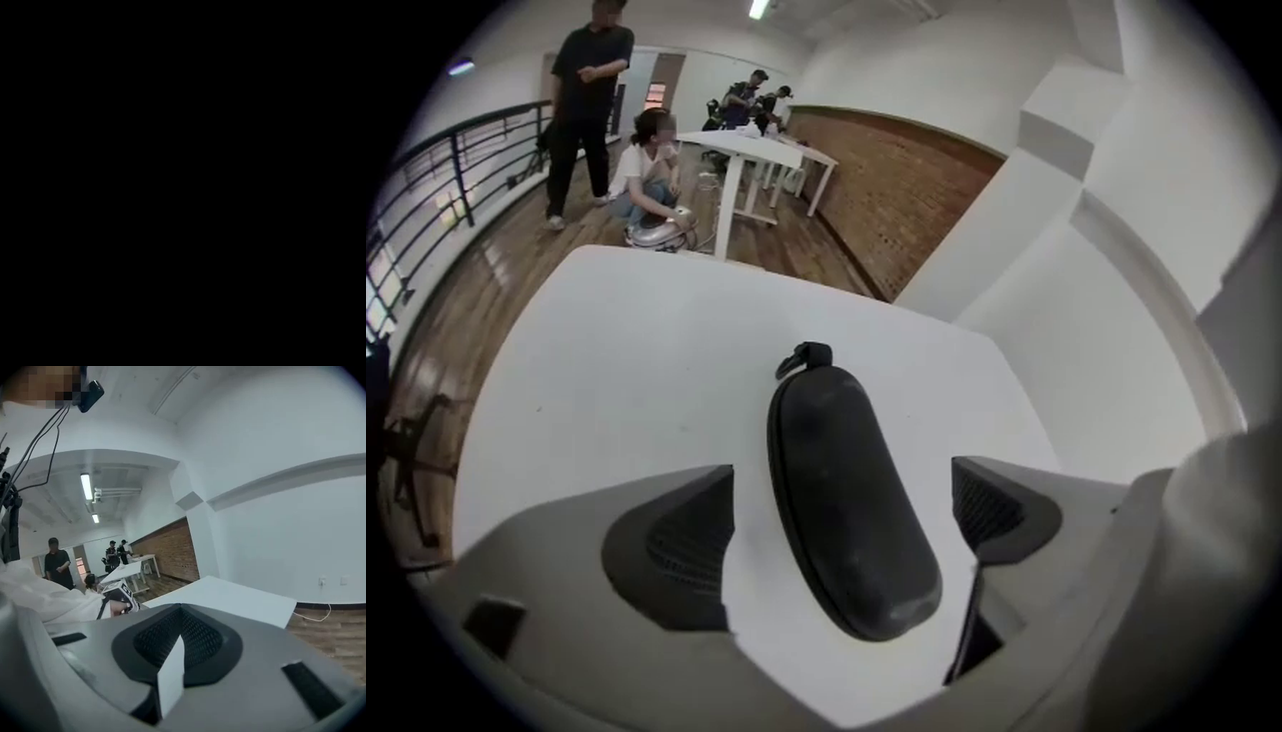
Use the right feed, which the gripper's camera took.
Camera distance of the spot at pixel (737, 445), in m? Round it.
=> It's about 0.12 metres away.
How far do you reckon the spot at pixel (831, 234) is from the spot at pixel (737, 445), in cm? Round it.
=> Around 247 centimetres, point to point.
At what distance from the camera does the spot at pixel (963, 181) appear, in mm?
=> Its depth is about 1015 millimetres.
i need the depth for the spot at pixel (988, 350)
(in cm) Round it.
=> The depth is 41 centimetres.
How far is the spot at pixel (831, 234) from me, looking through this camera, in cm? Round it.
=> Roughly 213 centimetres.
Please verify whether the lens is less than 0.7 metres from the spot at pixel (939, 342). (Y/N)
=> Y
